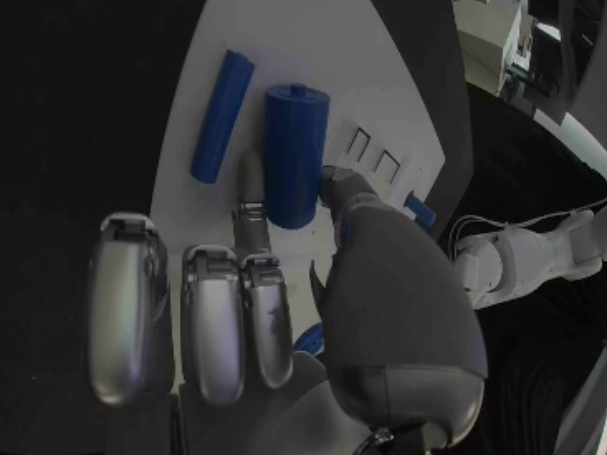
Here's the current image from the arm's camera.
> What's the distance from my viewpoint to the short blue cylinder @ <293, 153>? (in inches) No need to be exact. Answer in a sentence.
The estimated depth of the short blue cylinder @ <293, 153> from the camera is 4in.
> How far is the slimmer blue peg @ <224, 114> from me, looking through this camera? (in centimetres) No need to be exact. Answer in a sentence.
The estimated depth of the slimmer blue peg @ <224, 114> from the camera is 9cm.
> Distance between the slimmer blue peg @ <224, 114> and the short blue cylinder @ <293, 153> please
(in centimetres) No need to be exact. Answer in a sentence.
The actual distance between the slimmer blue peg @ <224, 114> and the short blue cylinder @ <293, 153> is close to 4cm.
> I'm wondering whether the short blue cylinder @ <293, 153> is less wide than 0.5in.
No
